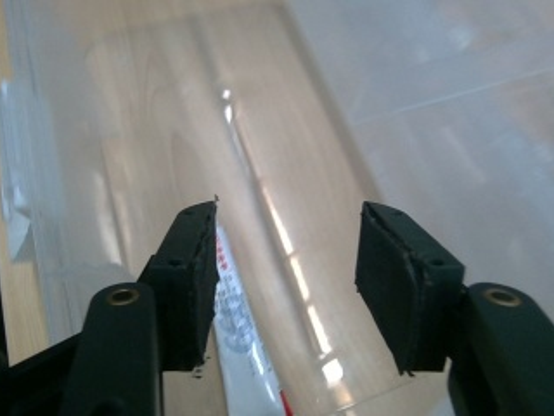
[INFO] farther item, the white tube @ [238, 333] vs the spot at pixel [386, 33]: The spot at pixel [386, 33]
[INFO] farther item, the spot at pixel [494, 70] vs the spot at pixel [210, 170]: The spot at pixel [494, 70]
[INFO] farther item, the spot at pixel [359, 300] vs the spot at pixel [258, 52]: The spot at pixel [258, 52]
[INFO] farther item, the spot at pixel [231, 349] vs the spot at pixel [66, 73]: The spot at pixel [66, 73]
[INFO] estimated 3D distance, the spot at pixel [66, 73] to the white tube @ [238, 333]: 22.3cm
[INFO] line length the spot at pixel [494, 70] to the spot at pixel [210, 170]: 23.6cm
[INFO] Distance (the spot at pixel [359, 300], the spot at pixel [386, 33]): 21.4cm
